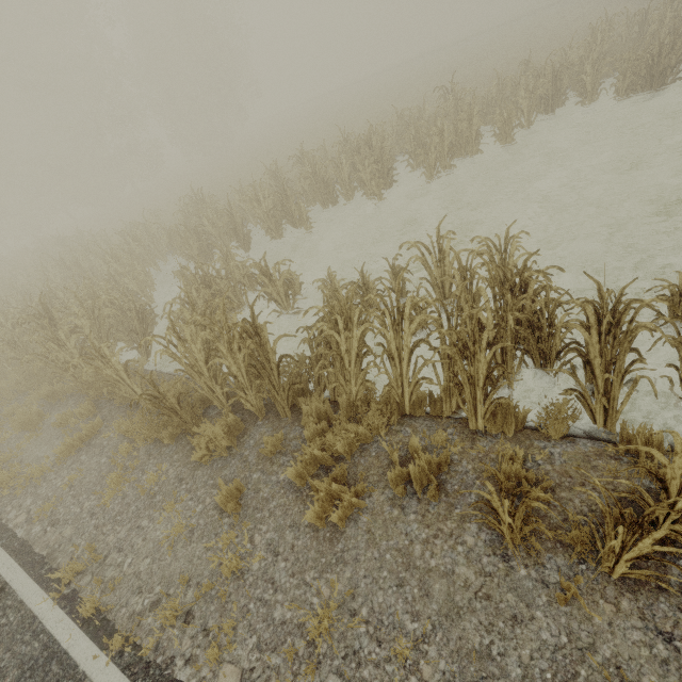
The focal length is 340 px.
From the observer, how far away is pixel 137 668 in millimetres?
3143

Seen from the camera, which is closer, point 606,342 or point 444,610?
point 444,610

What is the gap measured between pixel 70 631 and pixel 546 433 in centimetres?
543

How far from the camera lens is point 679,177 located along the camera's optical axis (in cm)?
747

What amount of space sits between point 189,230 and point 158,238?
10.4 feet

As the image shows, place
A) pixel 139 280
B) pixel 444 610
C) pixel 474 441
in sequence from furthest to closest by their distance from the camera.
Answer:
pixel 139 280 → pixel 474 441 → pixel 444 610

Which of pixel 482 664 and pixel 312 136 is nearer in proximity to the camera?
pixel 482 664

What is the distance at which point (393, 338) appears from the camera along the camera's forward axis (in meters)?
4.31

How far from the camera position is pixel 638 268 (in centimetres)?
591

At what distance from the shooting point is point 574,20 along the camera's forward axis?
73.4 feet

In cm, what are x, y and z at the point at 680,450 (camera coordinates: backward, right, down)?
(-209, 208, 67)

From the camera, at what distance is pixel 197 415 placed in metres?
5.77

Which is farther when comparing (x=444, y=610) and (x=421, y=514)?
(x=421, y=514)

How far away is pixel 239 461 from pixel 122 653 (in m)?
2.08

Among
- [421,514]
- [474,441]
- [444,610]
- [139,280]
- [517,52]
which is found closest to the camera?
[444,610]

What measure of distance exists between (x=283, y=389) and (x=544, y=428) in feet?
11.2

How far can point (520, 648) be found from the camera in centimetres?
249

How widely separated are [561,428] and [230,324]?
4078mm

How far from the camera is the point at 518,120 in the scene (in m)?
12.6

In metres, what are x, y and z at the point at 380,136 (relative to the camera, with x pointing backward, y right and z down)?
(-11.49, 1.35, -6.88)

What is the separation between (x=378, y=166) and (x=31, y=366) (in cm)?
1166

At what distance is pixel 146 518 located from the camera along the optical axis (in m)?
4.52
